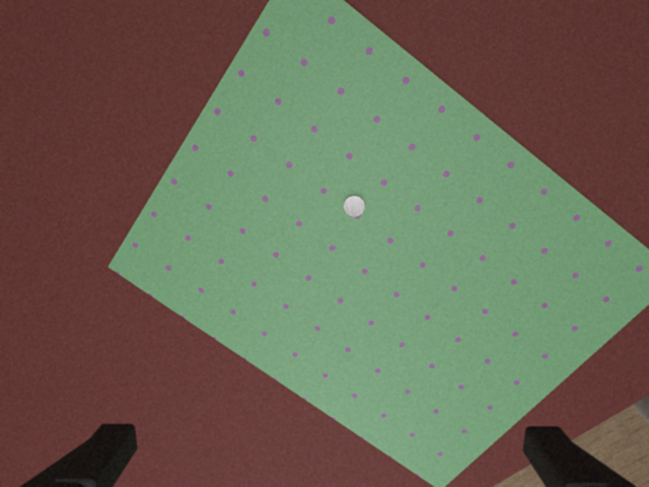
Question: Tell me the distance from the viewpoint to the coin at 354,206. Measure in centimeters. Use a full sentence.
Answer: Seen from the camera, the coin at 354,206 lies at a depth of 36.8cm.

Question: Tell me the distance from the viewpoint to point 19,132. Measure in centimeters. Use a full sentence.
Answer: The range from the camera to point 19,132 is 37.5cm.

Question: I wonder if point 377,325 is further away from the camera than point 227,41.
Answer: yep

Question: So how far away from us is point 314,366 in this picture, in centimeters? Use a full sentence.
Answer: Seen from the camera, point 314,366 lies at a depth of 42.0cm.

Question: Point 438,406 vs point 99,101: is the first one nearer the camera?
Answer: nope

Question: Where along the depth axis is point 234,295, counting from the camera, in centimeters? Use a full sentence.
Answer: Relative to the camera, point 234,295 sits at a depth of 40.4cm.

